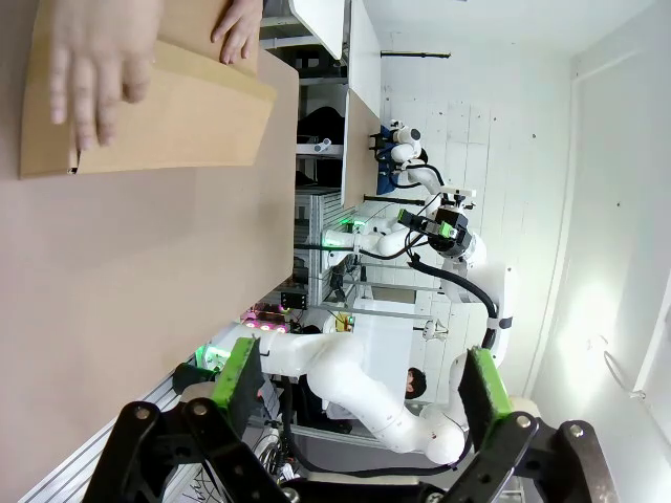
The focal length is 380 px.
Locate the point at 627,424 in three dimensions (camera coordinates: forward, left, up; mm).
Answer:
(1708, -1823, -1051)

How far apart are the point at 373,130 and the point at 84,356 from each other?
7.517 ft

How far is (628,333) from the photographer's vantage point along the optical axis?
187.1 cm

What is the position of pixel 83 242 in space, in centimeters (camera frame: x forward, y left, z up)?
(38.7, 30.3, 1.7)

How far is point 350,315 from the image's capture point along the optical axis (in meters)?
2.101

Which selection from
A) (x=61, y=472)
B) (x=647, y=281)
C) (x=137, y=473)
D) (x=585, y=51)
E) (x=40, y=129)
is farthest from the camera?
(x=585, y=51)

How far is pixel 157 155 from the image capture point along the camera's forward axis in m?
0.373

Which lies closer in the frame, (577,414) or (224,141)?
(224,141)

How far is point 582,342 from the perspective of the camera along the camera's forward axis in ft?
8.042

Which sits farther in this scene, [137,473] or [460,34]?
[460,34]

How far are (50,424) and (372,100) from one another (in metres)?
2.394

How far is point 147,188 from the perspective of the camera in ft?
1.614

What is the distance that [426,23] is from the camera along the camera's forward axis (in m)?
2.302

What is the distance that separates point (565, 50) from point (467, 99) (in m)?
0.960

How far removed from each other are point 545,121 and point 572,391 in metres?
2.218

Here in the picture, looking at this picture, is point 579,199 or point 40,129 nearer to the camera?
point 40,129

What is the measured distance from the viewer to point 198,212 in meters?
0.628

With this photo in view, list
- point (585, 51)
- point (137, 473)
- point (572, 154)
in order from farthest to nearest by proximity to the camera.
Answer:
1. point (572, 154)
2. point (585, 51)
3. point (137, 473)

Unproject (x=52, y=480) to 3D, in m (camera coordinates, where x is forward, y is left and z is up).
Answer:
(0.416, 0.462, -0.365)

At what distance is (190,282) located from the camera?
621 mm

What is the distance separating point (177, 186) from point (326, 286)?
151.8 centimetres

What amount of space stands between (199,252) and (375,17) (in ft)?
7.935

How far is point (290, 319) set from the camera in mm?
2329
